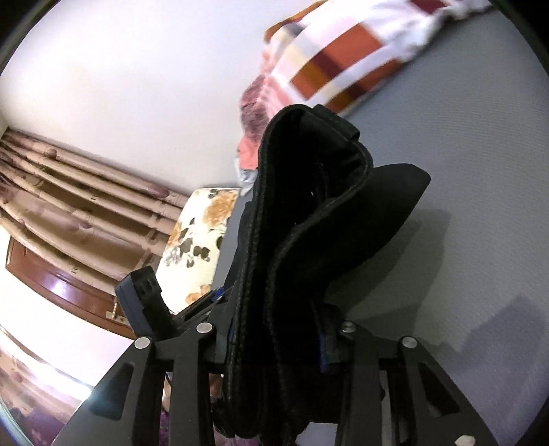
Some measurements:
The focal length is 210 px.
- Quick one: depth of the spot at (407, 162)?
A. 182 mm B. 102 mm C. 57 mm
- A.
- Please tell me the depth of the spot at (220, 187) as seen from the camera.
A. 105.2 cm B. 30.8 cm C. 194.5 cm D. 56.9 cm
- A.
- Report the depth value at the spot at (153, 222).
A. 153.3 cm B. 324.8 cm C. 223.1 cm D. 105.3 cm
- D.
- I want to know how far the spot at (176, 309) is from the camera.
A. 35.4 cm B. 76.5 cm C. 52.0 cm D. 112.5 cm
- B.
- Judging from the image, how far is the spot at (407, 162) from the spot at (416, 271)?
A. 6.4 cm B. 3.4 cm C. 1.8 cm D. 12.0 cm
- D.
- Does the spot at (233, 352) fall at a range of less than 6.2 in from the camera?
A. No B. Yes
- B.
